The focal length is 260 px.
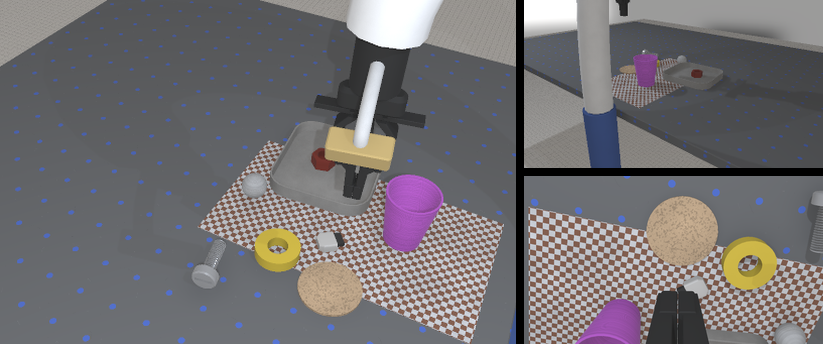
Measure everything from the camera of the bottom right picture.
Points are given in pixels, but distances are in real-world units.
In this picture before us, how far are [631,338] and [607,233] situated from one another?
142mm

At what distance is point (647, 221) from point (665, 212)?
26 millimetres

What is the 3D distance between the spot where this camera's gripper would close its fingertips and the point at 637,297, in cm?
25.4

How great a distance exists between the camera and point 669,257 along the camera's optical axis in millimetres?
357

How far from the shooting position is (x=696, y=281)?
357 millimetres

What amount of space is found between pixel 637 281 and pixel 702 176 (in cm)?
17.1

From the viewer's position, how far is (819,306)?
386 millimetres

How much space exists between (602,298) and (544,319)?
0.331 ft

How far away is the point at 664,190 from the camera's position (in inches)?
12.92

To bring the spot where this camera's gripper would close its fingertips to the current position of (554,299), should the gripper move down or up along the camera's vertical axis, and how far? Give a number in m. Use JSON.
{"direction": "down", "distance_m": 0.032}

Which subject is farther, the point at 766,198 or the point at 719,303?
the point at 719,303

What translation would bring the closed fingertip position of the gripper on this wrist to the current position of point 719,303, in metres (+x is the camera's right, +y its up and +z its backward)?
(0.067, -0.037, -0.247)

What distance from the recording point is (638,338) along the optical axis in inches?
13.04

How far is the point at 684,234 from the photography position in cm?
34.4

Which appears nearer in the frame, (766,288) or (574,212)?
(574,212)

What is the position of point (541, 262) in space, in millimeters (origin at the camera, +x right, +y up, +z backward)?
(-188, -3, -368)

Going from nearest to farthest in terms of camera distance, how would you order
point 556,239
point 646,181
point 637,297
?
point 646,181, point 556,239, point 637,297

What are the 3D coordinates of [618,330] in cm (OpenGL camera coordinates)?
(-6.5, -8.4, -30.5)

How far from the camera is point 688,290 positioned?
14.25 inches

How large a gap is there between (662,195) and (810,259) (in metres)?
0.222

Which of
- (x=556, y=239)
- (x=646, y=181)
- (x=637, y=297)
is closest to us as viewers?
(x=646, y=181)

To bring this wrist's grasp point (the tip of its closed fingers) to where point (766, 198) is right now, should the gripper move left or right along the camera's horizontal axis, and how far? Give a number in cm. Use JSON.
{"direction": "right", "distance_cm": 11.6}

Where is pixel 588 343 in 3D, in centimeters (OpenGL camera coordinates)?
(-11.4, -11.3, -34.8)

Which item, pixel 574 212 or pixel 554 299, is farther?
pixel 554 299

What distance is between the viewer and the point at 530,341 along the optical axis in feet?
1.380

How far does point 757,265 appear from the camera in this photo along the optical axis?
36.0 cm

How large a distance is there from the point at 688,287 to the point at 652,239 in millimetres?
84
